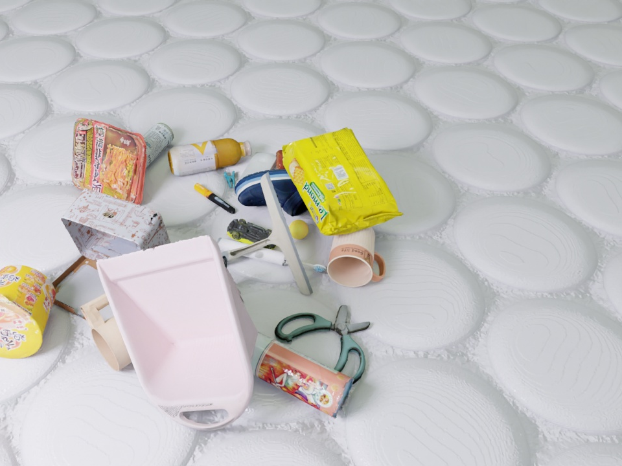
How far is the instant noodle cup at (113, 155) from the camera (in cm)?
129.2
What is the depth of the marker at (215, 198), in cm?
129.3
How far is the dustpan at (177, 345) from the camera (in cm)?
87.6
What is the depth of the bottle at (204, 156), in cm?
135.9
